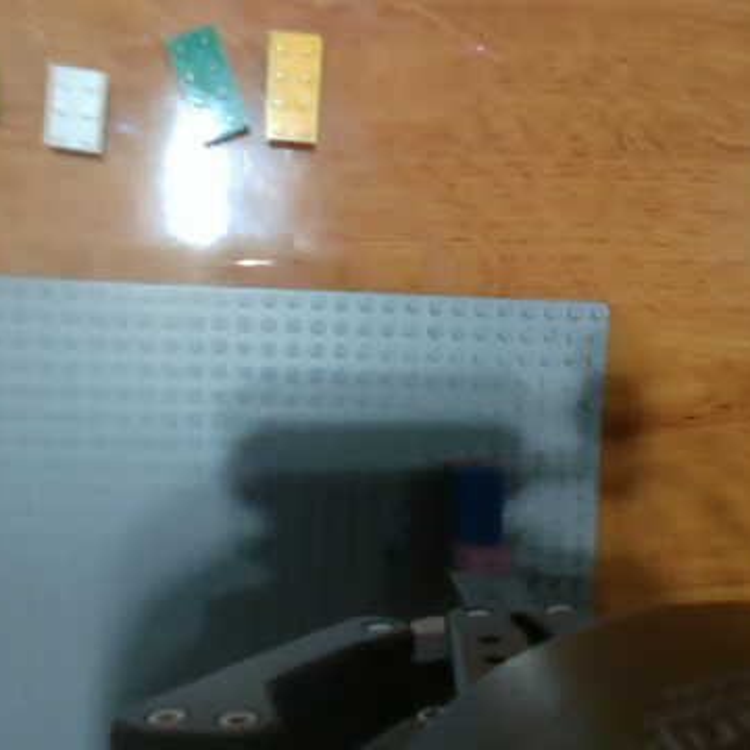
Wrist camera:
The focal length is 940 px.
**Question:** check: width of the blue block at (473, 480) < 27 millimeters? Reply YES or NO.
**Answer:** YES

